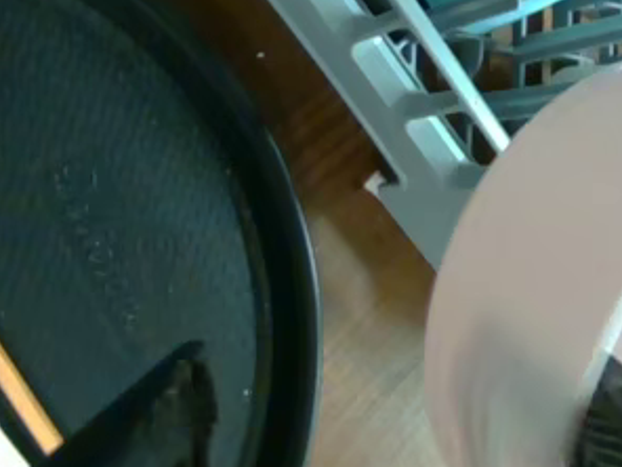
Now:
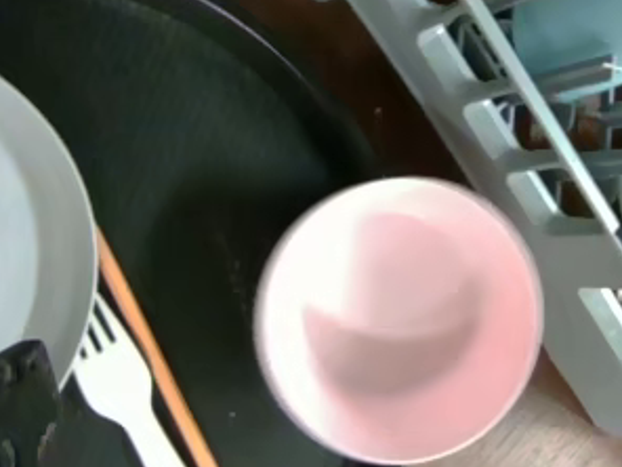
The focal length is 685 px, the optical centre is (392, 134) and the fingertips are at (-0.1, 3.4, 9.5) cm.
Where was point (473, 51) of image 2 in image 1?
out of view
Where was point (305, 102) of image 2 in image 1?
[166, 48]
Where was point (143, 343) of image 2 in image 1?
out of view
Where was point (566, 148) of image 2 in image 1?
[466, 87]
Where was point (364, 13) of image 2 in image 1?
out of view
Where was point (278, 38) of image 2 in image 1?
out of view
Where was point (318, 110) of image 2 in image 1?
[183, 57]
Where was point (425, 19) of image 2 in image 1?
out of view
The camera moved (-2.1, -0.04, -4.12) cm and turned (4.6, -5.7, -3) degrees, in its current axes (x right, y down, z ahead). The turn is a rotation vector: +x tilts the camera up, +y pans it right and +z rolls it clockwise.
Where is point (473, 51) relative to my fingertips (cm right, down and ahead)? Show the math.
Same point in image 1: out of view, so can't triangulate
Depth ≈ 32.1 cm
Right of the camera = (x - centre x) · depth / focal length = (473 - 392) · 32.1 / 685 = 3.8 cm
Down from the camera = (y - centre y) · depth / focal length = (51 - 134) · 32.1 / 685 = -3.9 cm
From the fingertips = (right, down, depth) - fingertips = (3.8, -3.9, 32.1) - (-0.1, 3.4, 9.5) = (3.9, -7.3, 22.6) cm
Would closing now pinch that exact spot? no
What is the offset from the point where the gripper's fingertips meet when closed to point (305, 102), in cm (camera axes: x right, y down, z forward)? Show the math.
Same point in image 1: (166, 48)
Lens distortion: small
With the camera's turn undone = (166, 48) rotated by (-4.6, 5.7, 3) degrees = (244, 95)
Shift in x = 244 - 305 = -61 px
Pixels from centre = 244 - 392 = -148 px
Depth = (focal length · move right - pixels from centre · move ahead) / shift = (685 · (-2.1) - (-148) · (-4.12)) / (-61) = (-1438.5 - 609.76) / (-61) = -2048.26 / (-61) = 33.6 cm
Right of the camera = (x - centre x) · depth / focal length = (305 - 392) · 33.6 / 685 = -4.3 cm
Down from the camera = (y - centre y) · depth / focal length = (102 - 134) · 33.6 / 685 = -1.6 cm
From the fingertips = (right, down, depth) - fingertips = (-4.3, -1.6, 33.6) - (-0.1, 3.4, 9.5) = (-4.2, -5.0, 24.1) cm
Would closing now pinch that exact spot? no
